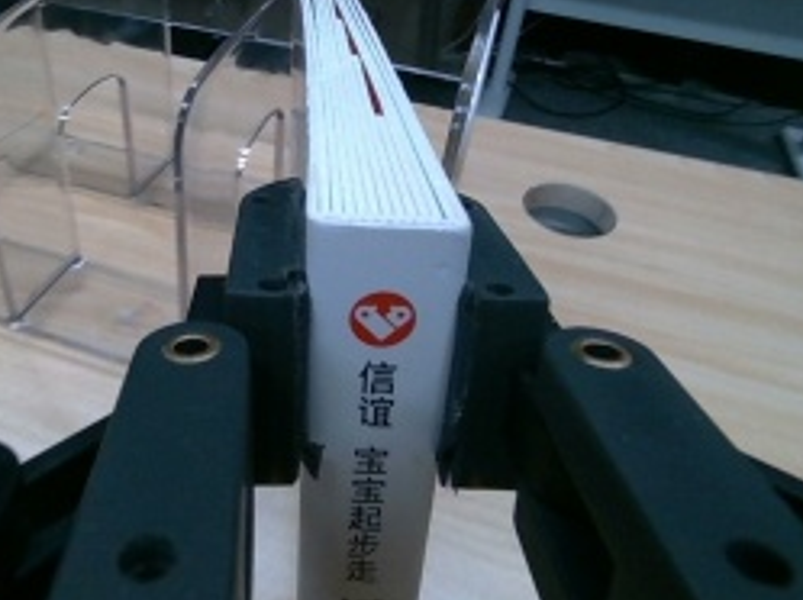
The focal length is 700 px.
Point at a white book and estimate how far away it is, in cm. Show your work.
Pixel: (388, 224)
Edge pixels: (312, 290), (461, 289)
Apparent size = √((461 − 312)² + (290 − 289)²) = 149 px
Physical size ≈ 1.6 cm
Distance from the camera = focal length × physical size ÷ apparent size = 700 × 1.6 ÷ 149 = 7.5 cm
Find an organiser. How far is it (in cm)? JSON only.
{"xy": [40, 69], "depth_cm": 26.5}
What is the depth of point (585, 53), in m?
2.043
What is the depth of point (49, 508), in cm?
6.3
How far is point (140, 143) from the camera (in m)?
0.352
